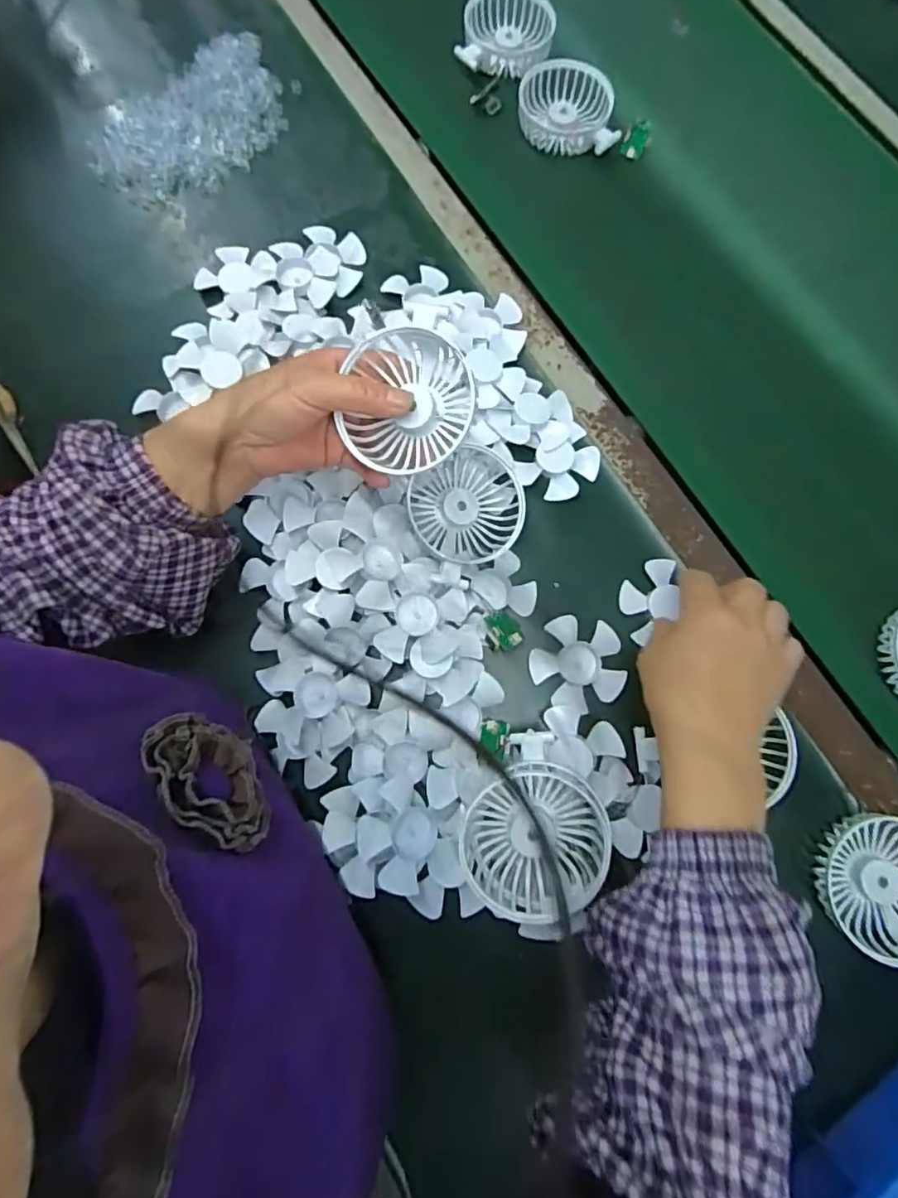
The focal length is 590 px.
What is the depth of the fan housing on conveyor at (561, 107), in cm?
58.1
